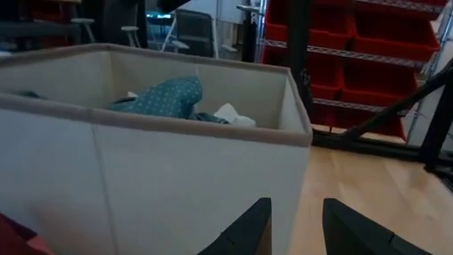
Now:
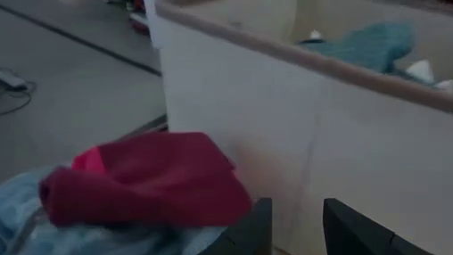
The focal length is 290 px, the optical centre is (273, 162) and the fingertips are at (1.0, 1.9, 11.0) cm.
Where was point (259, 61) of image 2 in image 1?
[24, 118]
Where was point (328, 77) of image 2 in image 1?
[92, 123]
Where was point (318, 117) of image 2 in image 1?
[100, 161]
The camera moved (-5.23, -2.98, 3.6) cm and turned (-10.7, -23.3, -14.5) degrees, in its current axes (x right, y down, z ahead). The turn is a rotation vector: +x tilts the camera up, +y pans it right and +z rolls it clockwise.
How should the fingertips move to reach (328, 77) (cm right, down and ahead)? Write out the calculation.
Same point in image 1: (92, 123)
Lens distortion: small
With the camera's turn undone = (92, 123) rotated by (10.7, 23.3, 14.5) degrees = (243, 48)
Shift in x = 243 - 328 = -85 px
Pixels from centre = 243 - 273 = -30 px
Depth = (focal length * move right - pixels from centre * move ahead) / shift = (290 * (-5.23) - (-30) * 3.6) / (-85) = (-1516.7 - (-108)) / (-85) = -1408.7 / (-85) = 16.6 cm
Right of the camera = (x - centre x) * depth / focal length = (328 - 273) * 16.6 / 290 = 3.1 cm
Down from the camera = (y - centre y) * depth / focal length = (77 - 162) * 16.6 / 290 = -4.9 cm
Offset = (right, down, depth) - fingertips = (3.1, -4.9, 16.6) - (1.0, 1.9, 11.0) = (2.1, -6.8, 5.6) cm
Would the fingertips close on that exact spot? no
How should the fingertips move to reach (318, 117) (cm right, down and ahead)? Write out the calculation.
Same point in image 1: (100, 161)
Lens distortion: small
With the camera's turn undone = (100, 161) rotated by (10.7, 23.3, 14.5) degrees = (243, 85)
Shift in x = 243 - 318 = -75 px
Pixels from centre = 243 - 273 = -30 px
Depth = (focal length * move right - pixels from centre * move ahead) / shift = (290 * (-5.23) - (-30) * 3.6) / (-75) = (-1516.7 - (-108)) / (-75) = -1408.7 / (-75) = 18.8 cm
Right of the camera = (x - centre x) * depth / focal length = (318 - 273) * 18.8 / 290 = 2.9 cm
Down from the camera = (y - centre y) * depth / focal length = (117 - 162) * 18.8 / 290 = -2.9 cm
Offset = (right, down, depth) - fingertips = (2.9, -2.9, 18.8) - (1.0, 1.9, 11.0) = (1.9, -4.8, 7.8) cm
Would the fingertips close on that exact spot? no
